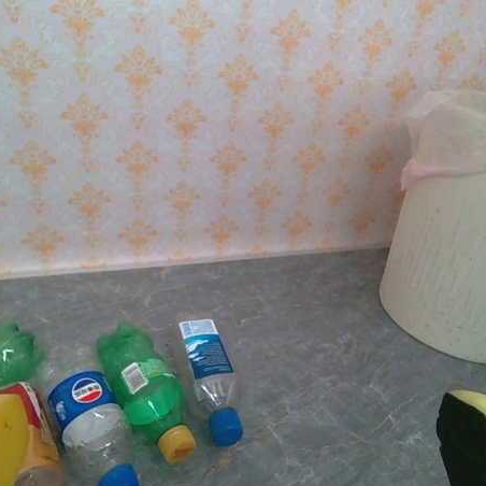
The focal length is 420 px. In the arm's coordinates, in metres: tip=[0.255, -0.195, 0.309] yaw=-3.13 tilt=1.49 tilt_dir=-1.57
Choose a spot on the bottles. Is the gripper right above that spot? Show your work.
Bottles: pixel (142, 382)
Spot straight below the gripper: below the picture
Offset right in the picture ≈ -0.051 m
Offset up in the picture ≈ 0.220 m
Picture right, in the arm's axes = (cos(yaw), sin(yaw)) = (cos(-3.13), sin(-3.13)) = (-1.000, -0.012)
Picture up, in the arm's axes = (-sin(yaw), cos(yaw)) = (0.012, -1.000)
Move = offset right * picture right + offset up * picture up = -0.051 * (-1.000, -0.012) + 0.220 * (0.012, -1.000) = (0.054, -0.219) m
New position = tip + move = (0.255, -0.195) + (0.054, -0.219) = (0.309, -0.414) m
Distance to move = sqrt(0.054^2 + (-0.219)^2) = 0.226 m
Lined up (within 0.02 m)? 0.226 >= 0.02, so no
